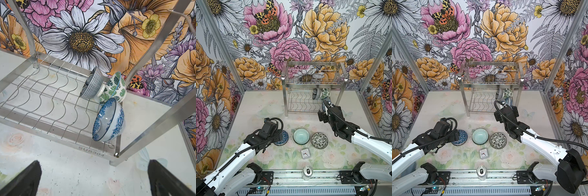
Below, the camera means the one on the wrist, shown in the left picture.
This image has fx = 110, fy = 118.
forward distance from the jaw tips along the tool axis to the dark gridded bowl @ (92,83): 25.9cm.
